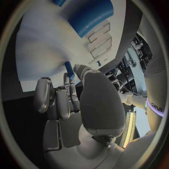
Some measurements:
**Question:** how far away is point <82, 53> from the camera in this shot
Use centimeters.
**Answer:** 13.2 centimeters

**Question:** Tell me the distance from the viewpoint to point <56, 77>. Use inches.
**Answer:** 6.9 inches

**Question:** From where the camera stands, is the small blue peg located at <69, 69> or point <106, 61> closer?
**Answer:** The small blue peg located at <69, 69>

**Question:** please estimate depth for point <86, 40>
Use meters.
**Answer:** 0.098 meters

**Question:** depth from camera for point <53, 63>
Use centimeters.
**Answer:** 11.0 centimeters

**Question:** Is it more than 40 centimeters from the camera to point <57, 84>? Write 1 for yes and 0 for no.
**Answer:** 0

